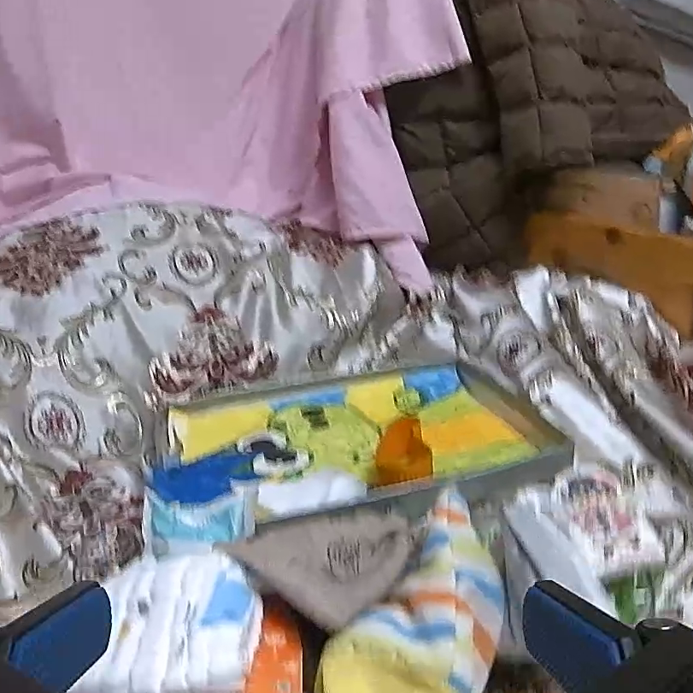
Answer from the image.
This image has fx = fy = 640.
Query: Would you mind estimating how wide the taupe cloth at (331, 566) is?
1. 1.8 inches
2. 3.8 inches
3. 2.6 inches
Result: 2.
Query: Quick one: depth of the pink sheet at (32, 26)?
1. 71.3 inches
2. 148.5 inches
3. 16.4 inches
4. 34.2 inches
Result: 4.
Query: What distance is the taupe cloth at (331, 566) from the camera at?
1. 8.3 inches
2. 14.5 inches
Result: 2.
